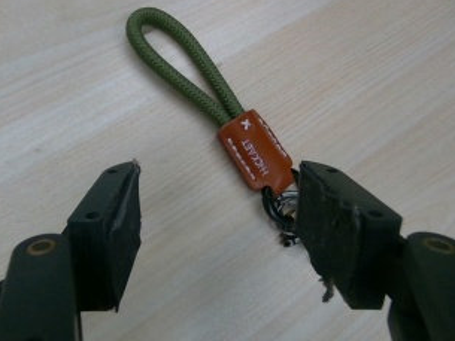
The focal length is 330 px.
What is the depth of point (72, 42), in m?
0.143
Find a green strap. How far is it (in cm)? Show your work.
Position in the image: (148, 17)
Edge pixels: (133, 13), (235, 115)
Span in pixels = sqrt((235 - 133)**2 + (115 - 13)**2) = 144 px
True span ~ 6.5 cm
Depth = focal length * true span / span in pixels = 330 * 6.5 / 144 = 14.9 cm
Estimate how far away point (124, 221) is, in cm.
8.0
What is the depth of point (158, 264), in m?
0.142
